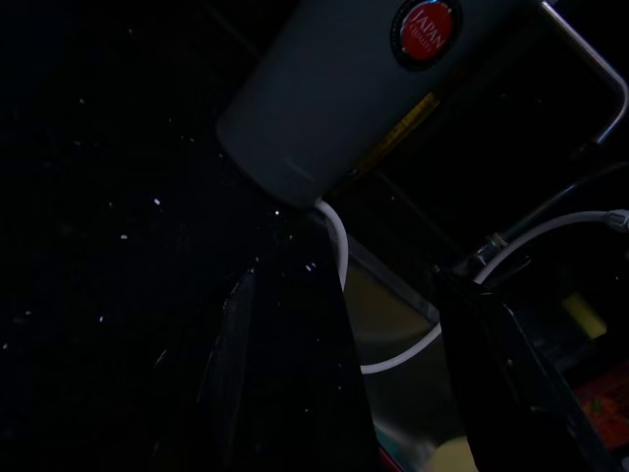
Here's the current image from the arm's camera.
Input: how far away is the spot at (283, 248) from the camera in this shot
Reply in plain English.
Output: The depth is 30.3 cm.
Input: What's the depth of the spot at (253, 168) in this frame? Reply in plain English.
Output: Looks like 32.1 cm.
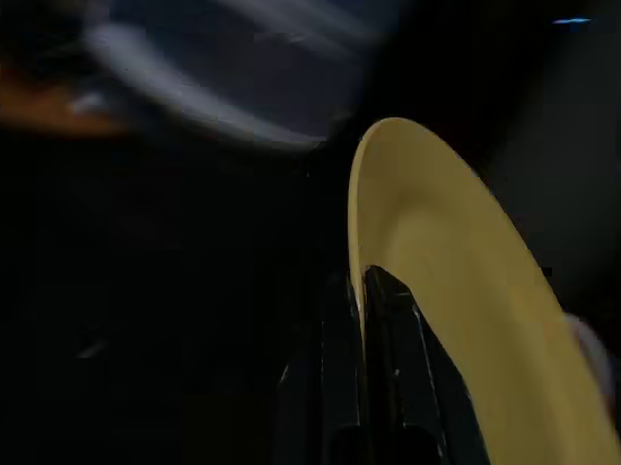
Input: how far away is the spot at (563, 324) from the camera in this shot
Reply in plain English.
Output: The depth is 21.7 cm.
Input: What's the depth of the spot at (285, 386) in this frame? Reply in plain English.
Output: Looks like 7.2 cm.
